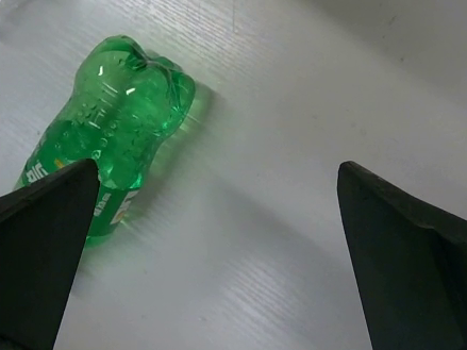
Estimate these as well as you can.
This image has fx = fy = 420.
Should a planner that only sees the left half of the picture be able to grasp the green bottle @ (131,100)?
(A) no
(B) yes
B
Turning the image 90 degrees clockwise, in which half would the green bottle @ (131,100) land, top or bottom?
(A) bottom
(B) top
B
